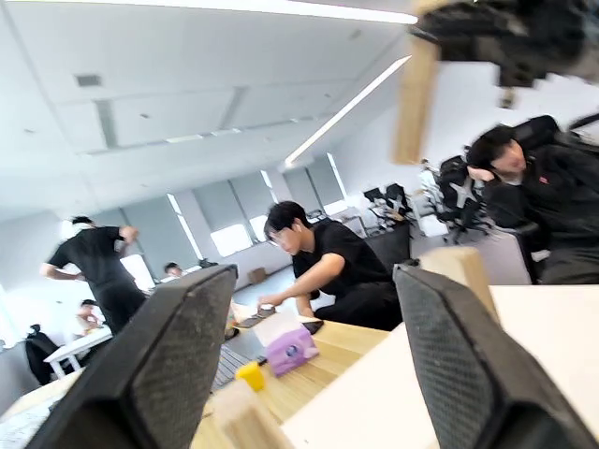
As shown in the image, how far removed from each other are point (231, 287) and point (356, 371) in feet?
1.567

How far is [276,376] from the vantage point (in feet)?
2.070

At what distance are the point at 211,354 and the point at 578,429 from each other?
0.078 meters

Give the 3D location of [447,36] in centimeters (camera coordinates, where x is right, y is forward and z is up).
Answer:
(10.9, 22.2, 16.5)

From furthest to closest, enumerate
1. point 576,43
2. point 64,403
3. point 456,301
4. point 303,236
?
point 303,236, point 576,43, point 456,301, point 64,403

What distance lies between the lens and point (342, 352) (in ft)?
2.069

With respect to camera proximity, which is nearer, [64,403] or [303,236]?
[64,403]

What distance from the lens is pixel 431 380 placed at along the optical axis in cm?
7.3

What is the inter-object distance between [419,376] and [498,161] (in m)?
1.231

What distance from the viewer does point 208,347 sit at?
0.250ft

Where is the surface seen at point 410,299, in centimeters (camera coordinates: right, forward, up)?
(3.1, 8.6, -1.6)

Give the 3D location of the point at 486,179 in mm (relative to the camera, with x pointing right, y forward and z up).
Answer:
(678, 1088, 260)

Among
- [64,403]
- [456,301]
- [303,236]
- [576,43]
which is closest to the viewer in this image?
[64,403]

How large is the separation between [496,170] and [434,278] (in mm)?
1228

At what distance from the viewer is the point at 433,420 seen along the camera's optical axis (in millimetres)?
74

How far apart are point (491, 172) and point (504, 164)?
0.048 metres

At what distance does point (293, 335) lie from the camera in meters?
0.669

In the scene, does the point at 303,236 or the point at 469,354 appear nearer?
the point at 469,354

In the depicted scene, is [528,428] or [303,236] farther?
[303,236]

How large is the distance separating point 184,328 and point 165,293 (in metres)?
0.010

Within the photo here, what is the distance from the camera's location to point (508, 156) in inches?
40.91

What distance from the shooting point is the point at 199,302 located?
7.2 cm

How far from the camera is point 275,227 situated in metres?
1.207
